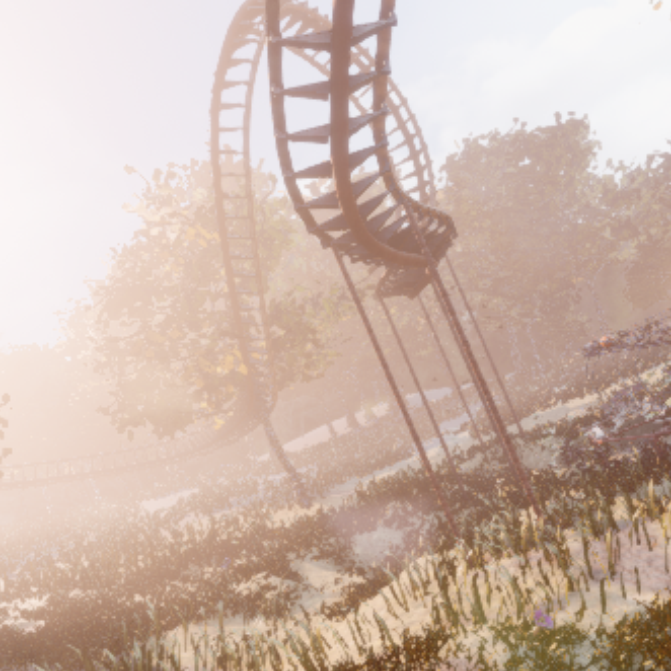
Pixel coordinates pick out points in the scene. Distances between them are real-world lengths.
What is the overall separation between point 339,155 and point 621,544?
34.7 ft

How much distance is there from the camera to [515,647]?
10.1m

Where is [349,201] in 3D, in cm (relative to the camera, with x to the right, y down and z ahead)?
(18, -274, 1509)

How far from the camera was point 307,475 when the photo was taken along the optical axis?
161 ft

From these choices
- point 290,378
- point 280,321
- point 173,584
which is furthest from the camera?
point 290,378

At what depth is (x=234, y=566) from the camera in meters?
26.6

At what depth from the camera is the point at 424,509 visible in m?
25.3

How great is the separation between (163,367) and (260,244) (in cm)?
932

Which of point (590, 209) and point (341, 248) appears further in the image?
point (590, 209)

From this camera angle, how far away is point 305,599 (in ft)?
66.1

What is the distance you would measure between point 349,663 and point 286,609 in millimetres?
8803

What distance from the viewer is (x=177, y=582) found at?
958 inches

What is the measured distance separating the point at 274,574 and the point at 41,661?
8170 millimetres

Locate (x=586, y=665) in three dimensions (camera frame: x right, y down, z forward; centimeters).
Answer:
(379, 508, 966)

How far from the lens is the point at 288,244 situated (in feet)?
125

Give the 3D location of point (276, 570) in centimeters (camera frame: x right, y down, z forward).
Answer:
(-206, 816, 2118)

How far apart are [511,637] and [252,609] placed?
10617 mm

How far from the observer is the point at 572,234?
3082 inches

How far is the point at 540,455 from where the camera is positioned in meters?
30.1

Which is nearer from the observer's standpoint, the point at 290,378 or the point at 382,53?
the point at 382,53

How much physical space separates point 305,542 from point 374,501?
161 inches

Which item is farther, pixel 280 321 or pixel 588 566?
pixel 280 321

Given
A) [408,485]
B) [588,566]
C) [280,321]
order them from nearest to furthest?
1. [588,566]
2. [408,485]
3. [280,321]
